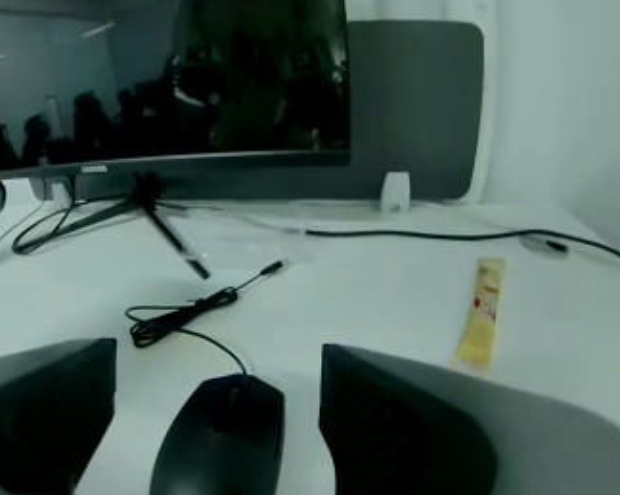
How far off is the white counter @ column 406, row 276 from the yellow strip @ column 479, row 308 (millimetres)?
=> 77 millimetres
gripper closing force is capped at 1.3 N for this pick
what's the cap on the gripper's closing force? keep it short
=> 1.3 N
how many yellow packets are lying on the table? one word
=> one
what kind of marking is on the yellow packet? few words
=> small red printing
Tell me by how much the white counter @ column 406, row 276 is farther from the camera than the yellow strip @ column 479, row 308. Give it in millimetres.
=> 47 millimetres
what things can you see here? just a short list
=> monitor, cables, yellow packet, grey divider panel, white desk, black gripper fingers
